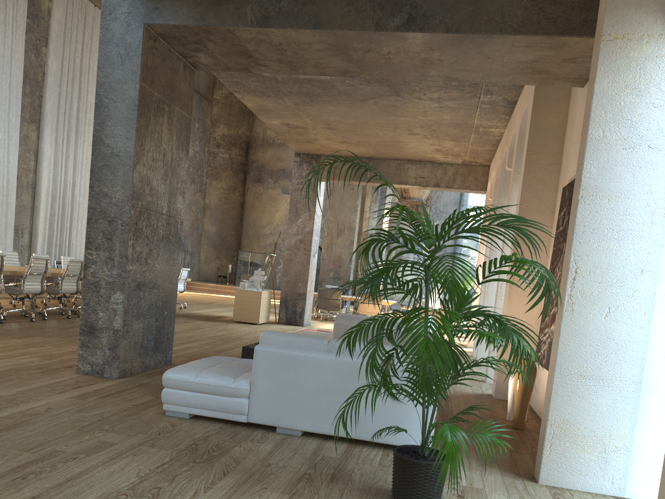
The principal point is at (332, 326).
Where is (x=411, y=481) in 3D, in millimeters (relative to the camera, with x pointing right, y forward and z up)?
(413, 2990, -809)

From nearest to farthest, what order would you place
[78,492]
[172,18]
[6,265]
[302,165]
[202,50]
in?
1. [78,492]
2. [172,18]
3. [202,50]
4. [6,265]
5. [302,165]

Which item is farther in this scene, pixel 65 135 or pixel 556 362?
pixel 65 135

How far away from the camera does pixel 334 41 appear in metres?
5.08

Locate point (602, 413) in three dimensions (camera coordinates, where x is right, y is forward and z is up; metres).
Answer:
(1.68, 3.56, -0.54)

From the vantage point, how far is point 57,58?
1615 centimetres

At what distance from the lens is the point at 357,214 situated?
19604 mm

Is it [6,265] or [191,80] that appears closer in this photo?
[191,80]

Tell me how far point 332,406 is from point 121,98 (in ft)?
11.5

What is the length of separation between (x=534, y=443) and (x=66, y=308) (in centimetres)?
837

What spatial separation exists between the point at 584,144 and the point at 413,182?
904 cm

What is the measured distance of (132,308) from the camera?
553 centimetres

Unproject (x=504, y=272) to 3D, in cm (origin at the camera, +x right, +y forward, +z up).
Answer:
(85, 281, 27)

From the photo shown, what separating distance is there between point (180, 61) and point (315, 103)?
11.2 ft

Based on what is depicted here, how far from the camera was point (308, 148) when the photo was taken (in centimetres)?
1216

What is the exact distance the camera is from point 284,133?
11080 millimetres

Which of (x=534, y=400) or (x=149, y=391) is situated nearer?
(x=149, y=391)

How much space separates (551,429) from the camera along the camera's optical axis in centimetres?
362

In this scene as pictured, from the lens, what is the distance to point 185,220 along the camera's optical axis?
25703 mm

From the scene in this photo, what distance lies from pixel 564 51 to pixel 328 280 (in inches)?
600

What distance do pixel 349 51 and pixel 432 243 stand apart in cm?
308

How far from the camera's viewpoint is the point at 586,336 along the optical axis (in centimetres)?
354

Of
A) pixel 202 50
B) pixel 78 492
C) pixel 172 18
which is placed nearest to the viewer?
pixel 78 492
